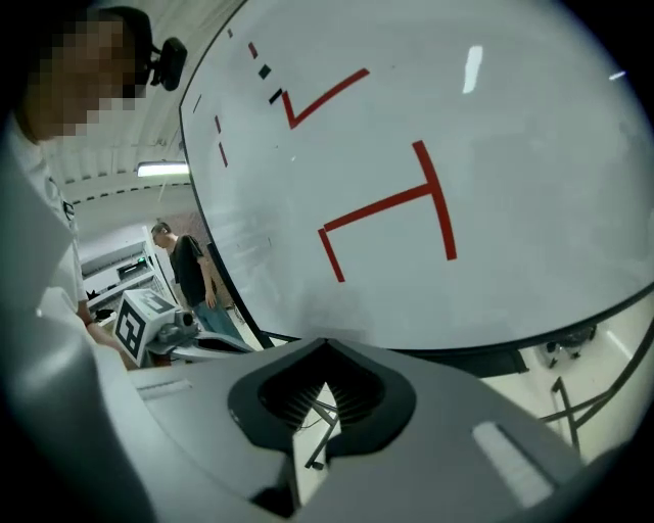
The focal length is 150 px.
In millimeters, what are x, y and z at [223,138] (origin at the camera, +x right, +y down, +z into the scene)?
(-213, -252, 229)

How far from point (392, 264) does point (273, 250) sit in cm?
20.1

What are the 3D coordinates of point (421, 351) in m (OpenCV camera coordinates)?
(0.145, 0.140, 0.196)

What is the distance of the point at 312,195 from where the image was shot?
19.1cm

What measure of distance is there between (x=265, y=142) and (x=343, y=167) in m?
0.14

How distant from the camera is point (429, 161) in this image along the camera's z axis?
0.381 feet

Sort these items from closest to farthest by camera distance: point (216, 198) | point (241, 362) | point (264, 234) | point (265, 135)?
point (241, 362)
point (265, 135)
point (264, 234)
point (216, 198)

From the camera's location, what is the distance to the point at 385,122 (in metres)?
0.12

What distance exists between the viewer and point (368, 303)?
21.3cm

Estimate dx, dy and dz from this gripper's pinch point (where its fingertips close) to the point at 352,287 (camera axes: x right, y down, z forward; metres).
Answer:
(0.042, -0.016, 0.110)

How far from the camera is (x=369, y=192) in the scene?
6.17 inches

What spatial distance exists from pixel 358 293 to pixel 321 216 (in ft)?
0.39

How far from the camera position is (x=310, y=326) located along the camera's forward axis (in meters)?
0.30

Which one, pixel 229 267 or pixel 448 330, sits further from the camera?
pixel 229 267

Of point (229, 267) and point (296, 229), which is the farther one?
point (229, 267)

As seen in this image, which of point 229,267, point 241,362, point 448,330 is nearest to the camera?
point 241,362

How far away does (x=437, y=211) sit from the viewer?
0.13 metres

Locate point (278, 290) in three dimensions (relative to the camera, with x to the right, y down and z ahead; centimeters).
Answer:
(-10.2, 6.1, 30.9)

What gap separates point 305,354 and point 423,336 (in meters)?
0.19

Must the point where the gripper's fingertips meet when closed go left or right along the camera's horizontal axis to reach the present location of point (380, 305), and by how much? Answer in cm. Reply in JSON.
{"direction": "right", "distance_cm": 8.1}

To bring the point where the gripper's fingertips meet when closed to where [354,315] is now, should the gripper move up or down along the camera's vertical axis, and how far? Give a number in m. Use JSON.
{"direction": "down", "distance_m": 0.032}

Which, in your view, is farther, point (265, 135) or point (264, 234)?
point (264, 234)

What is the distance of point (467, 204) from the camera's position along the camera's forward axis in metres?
0.11

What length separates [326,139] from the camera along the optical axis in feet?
0.50

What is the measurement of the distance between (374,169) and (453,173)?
0.257ft

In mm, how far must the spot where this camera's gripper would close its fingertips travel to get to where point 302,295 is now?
174

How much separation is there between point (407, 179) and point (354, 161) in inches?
2.35
